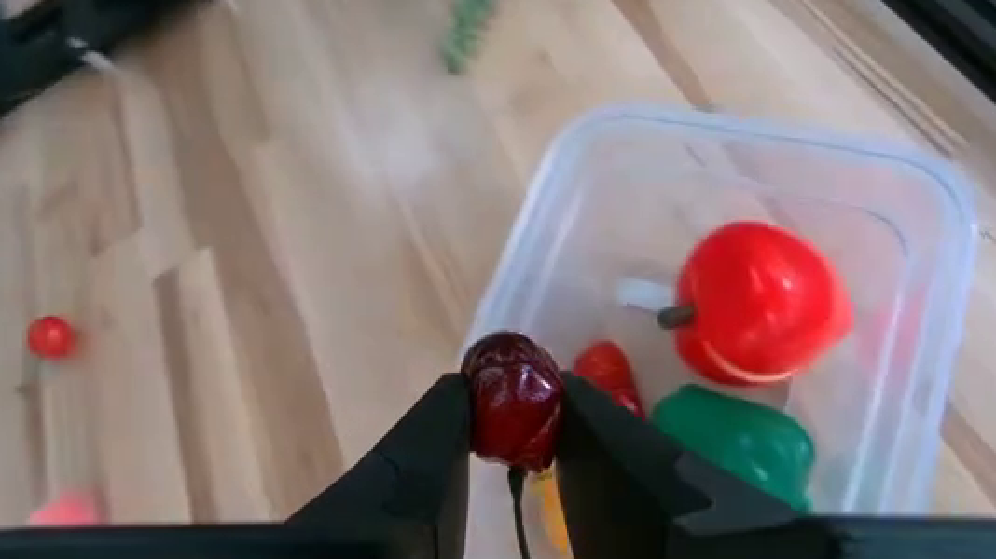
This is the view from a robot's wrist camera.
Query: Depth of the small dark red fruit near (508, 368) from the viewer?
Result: 9.9 cm
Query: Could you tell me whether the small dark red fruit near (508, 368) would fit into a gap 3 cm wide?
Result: yes
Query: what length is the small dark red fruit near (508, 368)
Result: 2.3 cm
